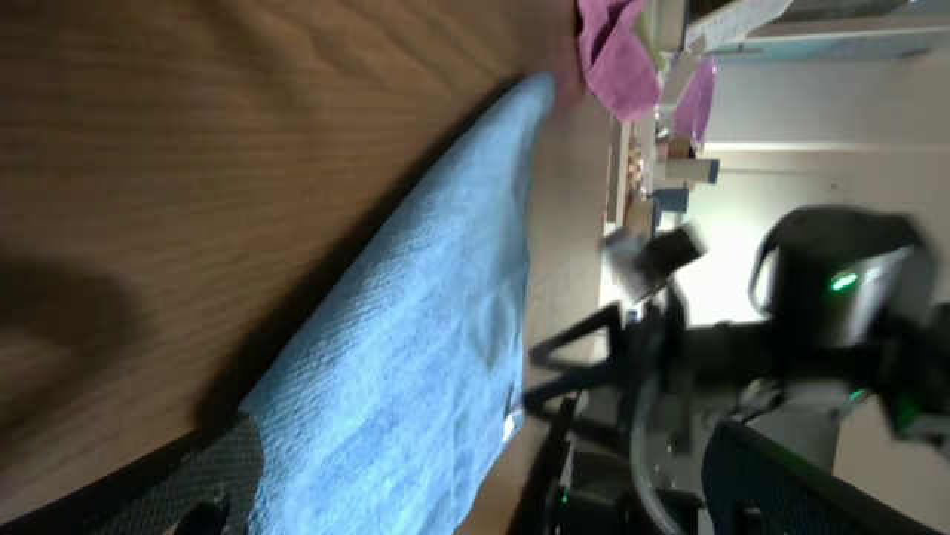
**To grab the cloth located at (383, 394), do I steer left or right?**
The cloth located at (383, 394)? left.

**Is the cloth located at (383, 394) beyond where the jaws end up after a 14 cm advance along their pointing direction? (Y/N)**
N

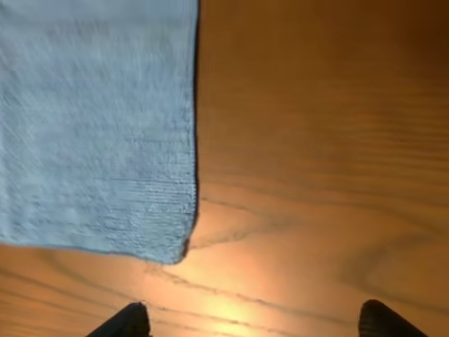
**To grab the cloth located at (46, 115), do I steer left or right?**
The cloth? left.

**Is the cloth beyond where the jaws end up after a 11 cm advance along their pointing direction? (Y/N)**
Y

